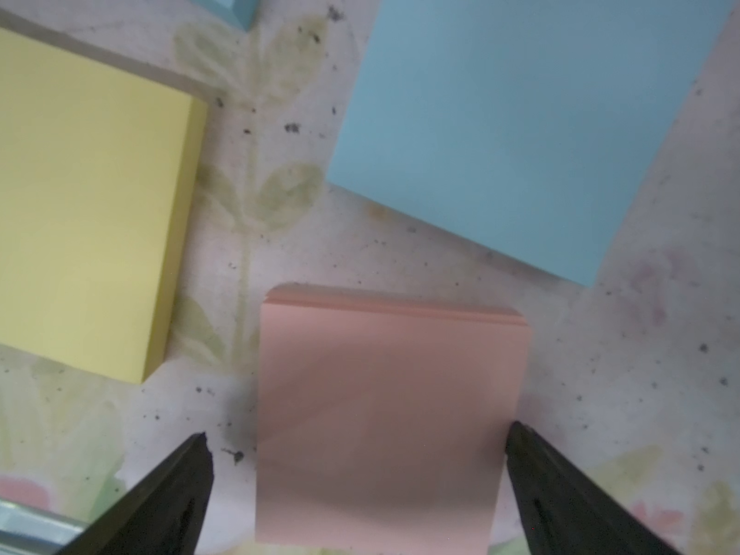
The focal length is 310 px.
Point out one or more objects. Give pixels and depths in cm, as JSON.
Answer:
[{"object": "floral mat", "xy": [638, 384], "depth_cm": 10.6}]

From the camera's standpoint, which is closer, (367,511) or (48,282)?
(48,282)

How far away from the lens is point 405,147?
77 mm

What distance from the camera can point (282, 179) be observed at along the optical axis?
0.287ft

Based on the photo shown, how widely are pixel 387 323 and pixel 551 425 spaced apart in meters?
0.069

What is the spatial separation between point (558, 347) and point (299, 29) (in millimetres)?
115

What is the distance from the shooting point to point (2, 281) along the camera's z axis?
0.079 metres

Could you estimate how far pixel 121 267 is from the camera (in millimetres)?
80

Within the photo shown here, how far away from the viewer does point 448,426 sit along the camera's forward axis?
9.5 centimetres

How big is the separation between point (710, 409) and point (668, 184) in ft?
0.241

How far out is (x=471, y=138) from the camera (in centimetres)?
7.7

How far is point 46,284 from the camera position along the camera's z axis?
3.13 inches

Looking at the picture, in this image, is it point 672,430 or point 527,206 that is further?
point 672,430

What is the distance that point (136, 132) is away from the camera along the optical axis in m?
0.073

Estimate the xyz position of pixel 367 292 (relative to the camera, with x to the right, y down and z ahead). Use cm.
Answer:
(-0.1, 0.4, 9.6)

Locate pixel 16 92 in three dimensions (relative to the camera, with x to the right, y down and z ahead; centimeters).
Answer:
(-8.5, -4.1, 7.0)

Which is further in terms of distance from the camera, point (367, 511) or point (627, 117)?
point (367, 511)

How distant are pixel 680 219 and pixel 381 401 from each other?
10.1 centimetres
